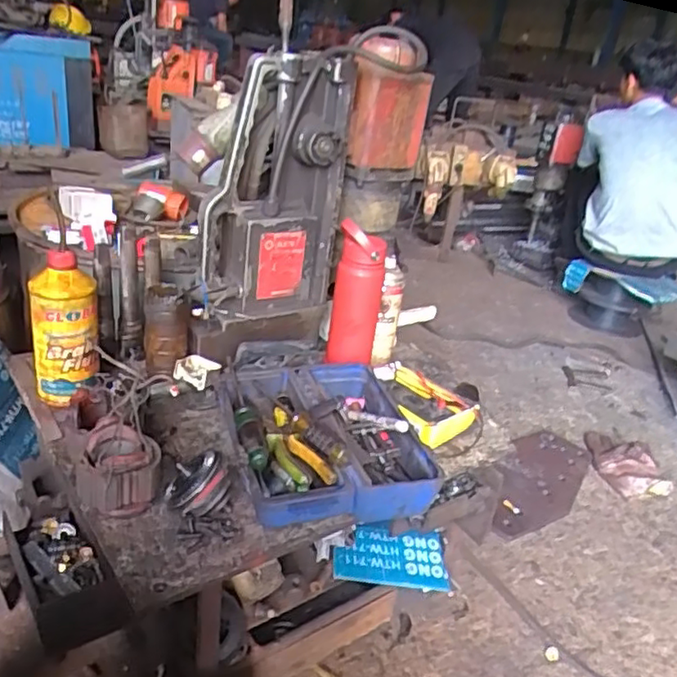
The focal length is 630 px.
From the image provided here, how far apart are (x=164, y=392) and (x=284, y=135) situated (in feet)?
1.56

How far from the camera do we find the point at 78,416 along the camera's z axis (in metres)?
0.78

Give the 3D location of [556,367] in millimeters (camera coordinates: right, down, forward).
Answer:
(689, 92, 2006)

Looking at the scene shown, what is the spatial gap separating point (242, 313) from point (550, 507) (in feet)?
2.58

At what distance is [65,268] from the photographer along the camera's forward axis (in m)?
0.84

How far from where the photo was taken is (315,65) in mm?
1031

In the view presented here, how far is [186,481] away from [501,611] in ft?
2.11

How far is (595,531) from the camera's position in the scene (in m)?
1.31

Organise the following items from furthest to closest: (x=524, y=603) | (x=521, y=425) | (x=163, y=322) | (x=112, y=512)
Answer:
(x=521, y=425) → (x=524, y=603) → (x=163, y=322) → (x=112, y=512)

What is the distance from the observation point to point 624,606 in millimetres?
1132

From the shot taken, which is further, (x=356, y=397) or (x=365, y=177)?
(x=365, y=177)

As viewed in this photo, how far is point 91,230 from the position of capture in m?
1.16

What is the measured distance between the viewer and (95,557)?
70.1 centimetres

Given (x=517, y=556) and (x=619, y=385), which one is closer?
(x=517, y=556)

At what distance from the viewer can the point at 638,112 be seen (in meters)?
2.32

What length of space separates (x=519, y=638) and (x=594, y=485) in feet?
1.72

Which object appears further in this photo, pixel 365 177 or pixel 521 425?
pixel 521 425

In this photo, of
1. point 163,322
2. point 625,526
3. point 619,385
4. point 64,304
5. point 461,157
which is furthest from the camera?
point 461,157

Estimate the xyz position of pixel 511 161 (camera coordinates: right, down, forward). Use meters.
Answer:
(0.760, -0.778, 2.790)

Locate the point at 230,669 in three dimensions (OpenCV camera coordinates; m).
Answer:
(-0.138, 0.422, 0.810)

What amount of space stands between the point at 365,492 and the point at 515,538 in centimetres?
62.0

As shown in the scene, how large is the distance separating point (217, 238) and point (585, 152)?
2018 millimetres

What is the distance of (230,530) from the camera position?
73.9cm
